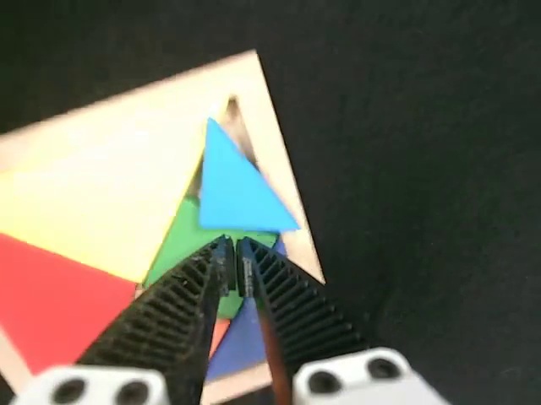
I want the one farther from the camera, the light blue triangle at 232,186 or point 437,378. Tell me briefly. The farther one is point 437,378.
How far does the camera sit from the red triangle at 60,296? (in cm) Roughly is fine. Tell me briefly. It's about 14 cm away.
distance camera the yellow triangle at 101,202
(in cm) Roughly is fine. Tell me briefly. 13 cm from the camera.
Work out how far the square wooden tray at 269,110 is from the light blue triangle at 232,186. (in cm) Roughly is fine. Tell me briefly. It's about 3 cm.
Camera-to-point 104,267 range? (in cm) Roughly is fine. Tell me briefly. It's 14 cm away.
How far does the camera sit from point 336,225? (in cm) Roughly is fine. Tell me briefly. The depth is 15 cm.
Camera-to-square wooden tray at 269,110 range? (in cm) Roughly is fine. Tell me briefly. Close to 13 cm.
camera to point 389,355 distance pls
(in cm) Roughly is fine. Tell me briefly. I'd say 8 cm.
